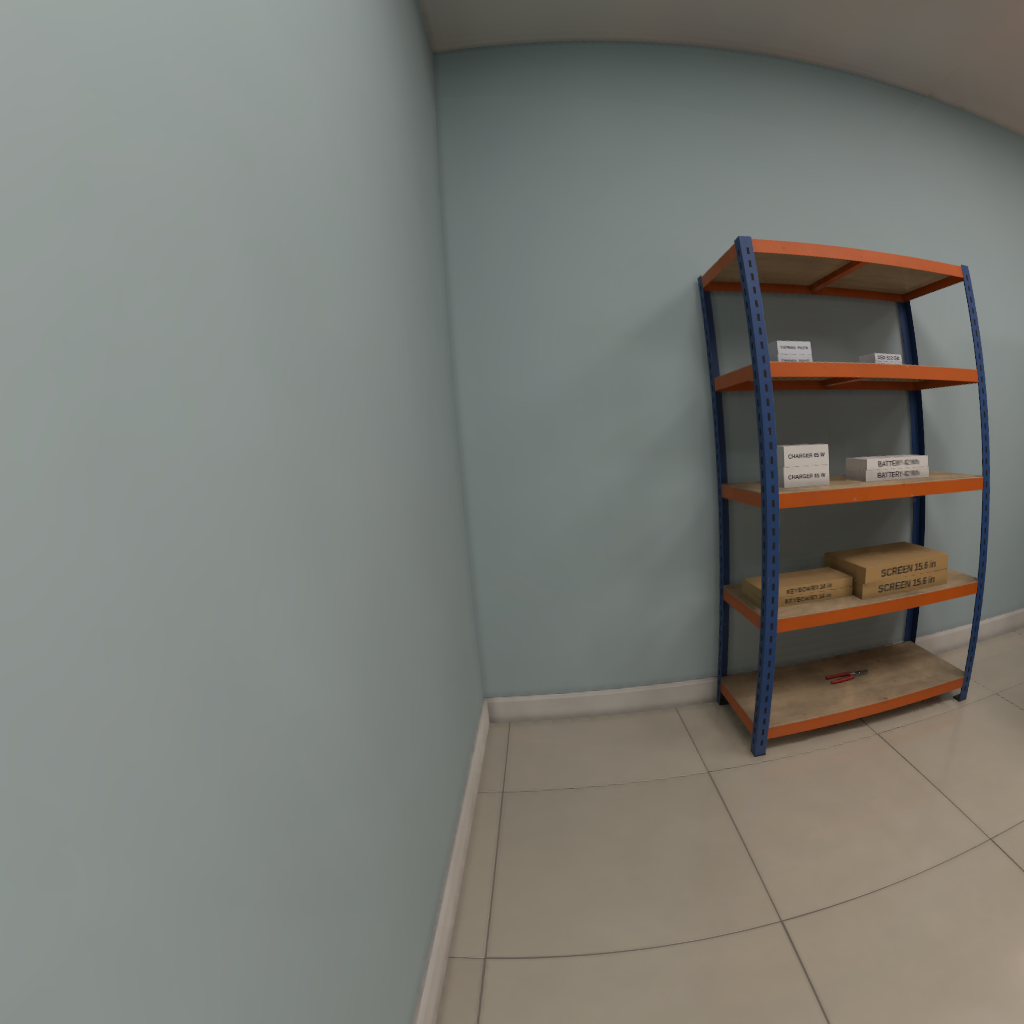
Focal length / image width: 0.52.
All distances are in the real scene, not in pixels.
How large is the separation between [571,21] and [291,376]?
6.412 ft

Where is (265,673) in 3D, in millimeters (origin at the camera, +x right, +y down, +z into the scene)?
(-218, 143, 420)

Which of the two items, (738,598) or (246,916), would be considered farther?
(738,598)

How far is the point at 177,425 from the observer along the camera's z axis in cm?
32.4

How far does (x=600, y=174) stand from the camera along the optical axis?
157.5cm

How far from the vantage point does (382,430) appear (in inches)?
33.91

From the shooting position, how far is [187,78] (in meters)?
0.271

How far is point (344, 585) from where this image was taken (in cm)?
63.9

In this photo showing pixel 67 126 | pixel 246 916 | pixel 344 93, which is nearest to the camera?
pixel 67 126

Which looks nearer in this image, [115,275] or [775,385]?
[115,275]

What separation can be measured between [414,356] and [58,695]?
1045mm

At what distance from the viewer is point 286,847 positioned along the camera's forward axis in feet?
1.275

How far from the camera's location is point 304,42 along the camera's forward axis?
1.538ft

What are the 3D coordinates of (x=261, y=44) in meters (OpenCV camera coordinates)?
(-0.272, -0.507, 0.369)

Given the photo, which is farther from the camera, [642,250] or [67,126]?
[642,250]

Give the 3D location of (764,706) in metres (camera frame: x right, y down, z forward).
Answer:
(0.734, 0.565, 1.350)

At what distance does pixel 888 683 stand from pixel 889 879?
851 mm

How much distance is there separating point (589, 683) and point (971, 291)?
1.913 meters

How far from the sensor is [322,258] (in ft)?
1.977

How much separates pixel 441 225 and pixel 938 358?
1985 mm

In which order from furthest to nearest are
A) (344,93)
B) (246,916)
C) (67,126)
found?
(344,93) → (246,916) → (67,126)

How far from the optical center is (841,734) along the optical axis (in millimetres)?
1374

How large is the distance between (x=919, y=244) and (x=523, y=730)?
2.482 metres
